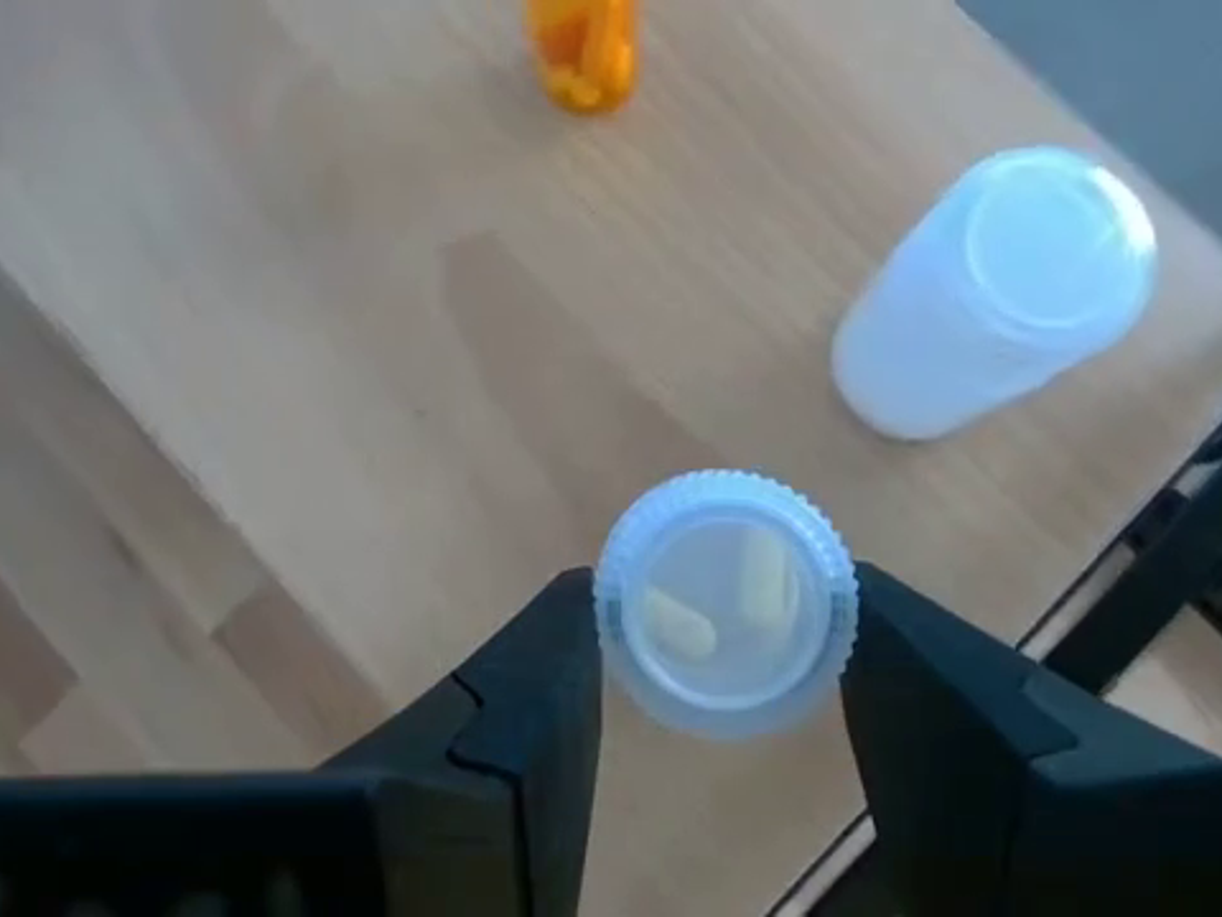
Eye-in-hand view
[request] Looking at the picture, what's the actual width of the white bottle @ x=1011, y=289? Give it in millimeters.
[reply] Something like 32 mm.
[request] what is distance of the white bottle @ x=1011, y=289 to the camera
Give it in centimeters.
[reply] Roughly 11.6 cm from the viewpoint.
